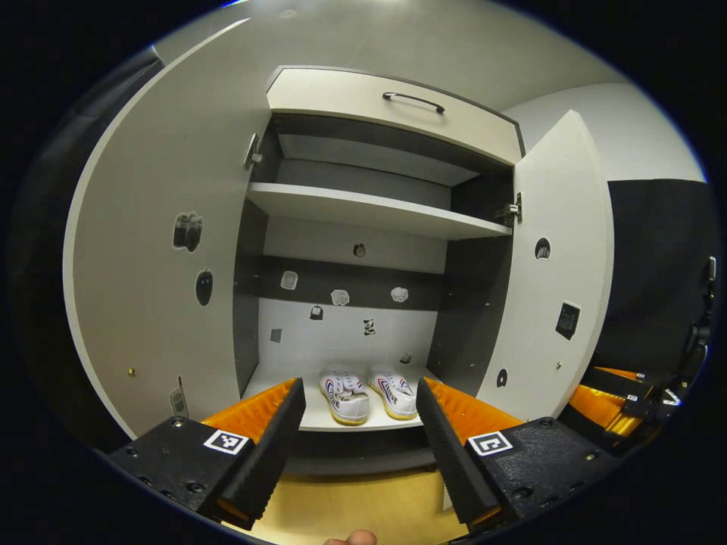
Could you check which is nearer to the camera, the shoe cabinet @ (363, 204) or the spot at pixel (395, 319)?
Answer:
The shoe cabinet @ (363, 204) is nearer the lens.
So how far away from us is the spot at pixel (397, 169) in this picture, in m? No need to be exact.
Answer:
0.56 metres.
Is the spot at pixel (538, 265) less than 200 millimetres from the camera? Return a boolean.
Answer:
False
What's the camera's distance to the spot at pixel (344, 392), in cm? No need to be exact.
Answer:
Maybe 45 centimetres.
